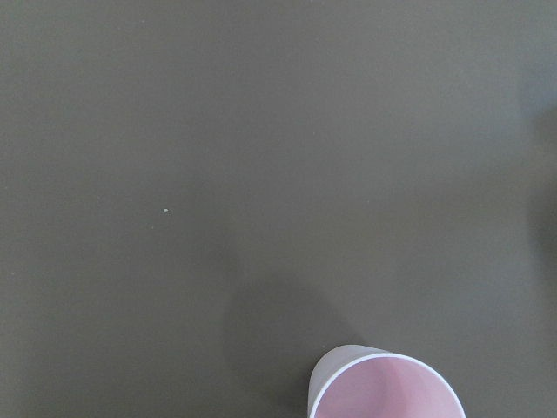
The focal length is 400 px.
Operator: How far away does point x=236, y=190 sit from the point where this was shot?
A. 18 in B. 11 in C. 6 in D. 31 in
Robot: B
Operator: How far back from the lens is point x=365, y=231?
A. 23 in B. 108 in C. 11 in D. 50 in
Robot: C
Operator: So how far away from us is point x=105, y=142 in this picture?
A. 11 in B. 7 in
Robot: A
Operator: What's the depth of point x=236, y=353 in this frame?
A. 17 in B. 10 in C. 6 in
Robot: B
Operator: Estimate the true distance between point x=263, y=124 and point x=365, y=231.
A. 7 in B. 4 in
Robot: B
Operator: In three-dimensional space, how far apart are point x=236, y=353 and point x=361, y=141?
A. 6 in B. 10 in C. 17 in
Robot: A
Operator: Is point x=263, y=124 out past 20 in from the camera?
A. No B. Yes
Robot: A
